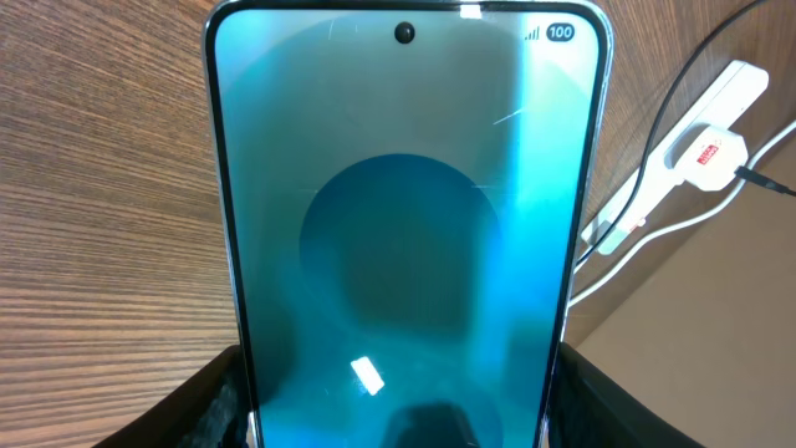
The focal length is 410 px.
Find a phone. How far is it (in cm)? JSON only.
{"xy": [407, 111], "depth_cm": 7.4}
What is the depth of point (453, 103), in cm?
7.3
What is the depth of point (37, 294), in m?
0.157
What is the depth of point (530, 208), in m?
0.079
